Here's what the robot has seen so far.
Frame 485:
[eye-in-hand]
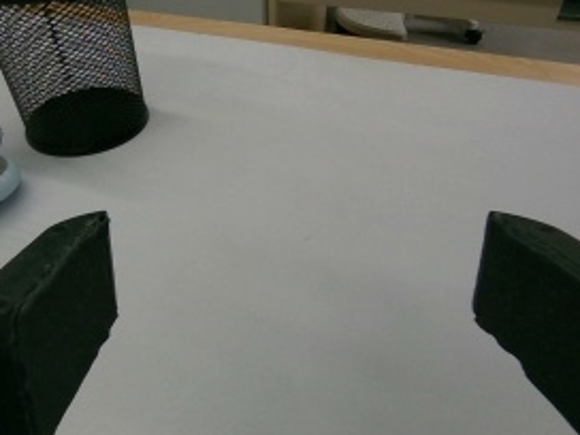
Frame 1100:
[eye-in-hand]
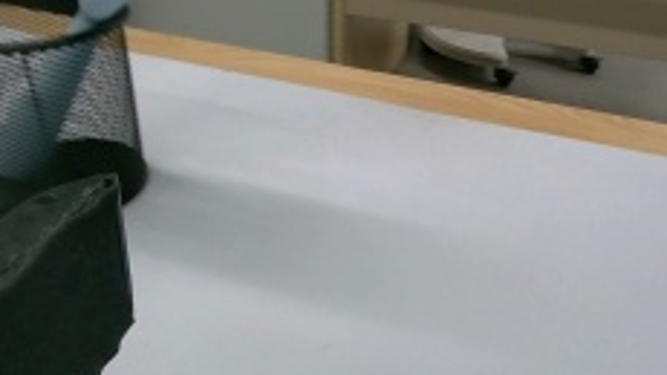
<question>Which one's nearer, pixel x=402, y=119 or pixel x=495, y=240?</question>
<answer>I'd say pixel x=495, y=240.</answer>
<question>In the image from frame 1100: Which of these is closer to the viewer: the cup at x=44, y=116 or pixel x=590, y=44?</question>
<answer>The cup at x=44, y=116.</answer>
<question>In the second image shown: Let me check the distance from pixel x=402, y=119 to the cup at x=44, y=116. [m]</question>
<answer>I'd say 0.222 m.</answer>
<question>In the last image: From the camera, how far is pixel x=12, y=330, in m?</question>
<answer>Pixel x=12, y=330 sits about 0.068 m away.</answer>
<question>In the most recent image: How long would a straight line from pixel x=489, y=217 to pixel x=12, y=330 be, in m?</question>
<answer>Approximately 0.284 m.</answer>
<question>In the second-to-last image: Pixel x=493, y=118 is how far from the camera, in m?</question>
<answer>Pixel x=493, y=118 sits about 0.319 m away.</answer>
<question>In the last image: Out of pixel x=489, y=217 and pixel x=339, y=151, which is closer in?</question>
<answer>Pixel x=489, y=217 is closest.</answer>
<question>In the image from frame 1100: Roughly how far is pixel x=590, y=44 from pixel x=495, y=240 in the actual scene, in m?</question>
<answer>Roughly 1.205 m in a straight line.</answer>
